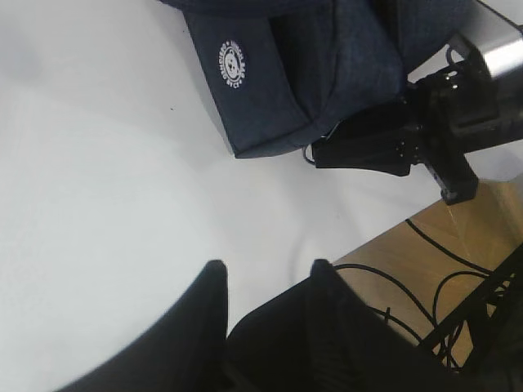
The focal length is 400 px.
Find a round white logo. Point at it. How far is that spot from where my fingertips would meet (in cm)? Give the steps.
Where the fingertips would meet: pixel (269, 289), depth ~ 12.0 cm
Round white logo: pixel (233, 64), depth ~ 28.6 cm
Forward = object depth - fingertip depth = 28.6 - 12.0 = 16.6 cm
Right of the fingertips ~ -2.2 cm
Down from the fingertips ~ -11.6 cm
Total distance = sqrt(forward**2 + right**2 + down**2) = sqrt(16.6**2 + (-2.2)**2 + (-11.6)**2) = 20.4 cm
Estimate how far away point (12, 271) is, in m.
0.285
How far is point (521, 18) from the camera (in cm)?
49.3
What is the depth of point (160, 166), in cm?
32.7
